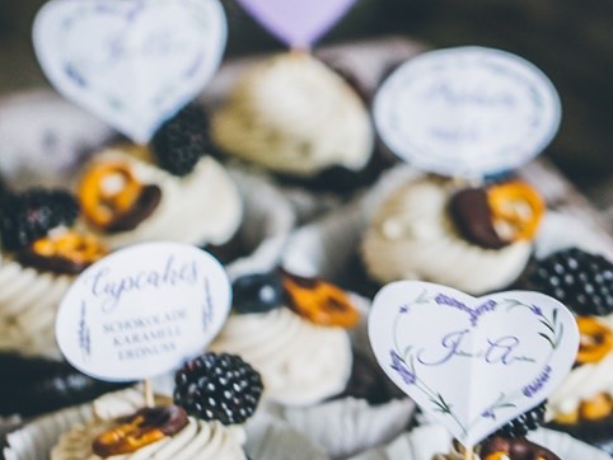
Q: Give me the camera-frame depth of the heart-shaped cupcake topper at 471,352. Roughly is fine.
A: 73 centimetres from the camera.
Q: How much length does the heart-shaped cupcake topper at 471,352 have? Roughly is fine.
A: It's about 5 centimetres long.
